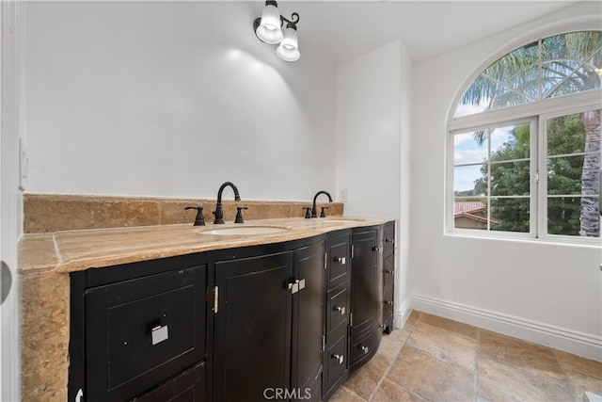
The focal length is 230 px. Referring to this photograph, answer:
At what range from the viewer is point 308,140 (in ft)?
6.73

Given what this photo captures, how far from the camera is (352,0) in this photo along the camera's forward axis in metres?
1.59

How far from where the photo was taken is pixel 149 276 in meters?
0.55

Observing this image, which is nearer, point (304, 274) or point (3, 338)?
point (3, 338)

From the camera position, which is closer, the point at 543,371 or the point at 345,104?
the point at 543,371

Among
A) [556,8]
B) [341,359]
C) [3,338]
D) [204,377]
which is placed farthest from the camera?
[556,8]

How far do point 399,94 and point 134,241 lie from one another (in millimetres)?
2103

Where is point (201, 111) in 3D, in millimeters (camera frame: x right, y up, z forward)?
(-567, 510, 1300)

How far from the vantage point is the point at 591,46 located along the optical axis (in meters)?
1.70

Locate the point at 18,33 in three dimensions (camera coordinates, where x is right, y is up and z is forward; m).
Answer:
(-0.76, 0.45, 0.61)

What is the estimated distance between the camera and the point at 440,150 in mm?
2170

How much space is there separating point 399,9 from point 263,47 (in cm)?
103

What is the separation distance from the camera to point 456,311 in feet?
6.79

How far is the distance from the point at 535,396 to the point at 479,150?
1.83m

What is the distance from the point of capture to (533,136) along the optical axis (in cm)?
189

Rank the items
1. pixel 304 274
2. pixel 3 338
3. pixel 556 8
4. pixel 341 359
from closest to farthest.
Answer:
pixel 3 338
pixel 304 274
pixel 341 359
pixel 556 8

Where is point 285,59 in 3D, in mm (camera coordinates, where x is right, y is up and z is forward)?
(-111, 1009, 1627)

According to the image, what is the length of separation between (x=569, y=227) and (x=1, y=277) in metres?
2.82

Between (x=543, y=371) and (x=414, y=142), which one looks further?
(x=414, y=142)

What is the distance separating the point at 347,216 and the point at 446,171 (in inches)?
42.1

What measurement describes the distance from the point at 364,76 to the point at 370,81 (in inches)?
3.5

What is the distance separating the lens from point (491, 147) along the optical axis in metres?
2.08

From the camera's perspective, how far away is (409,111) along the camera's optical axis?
7.22ft
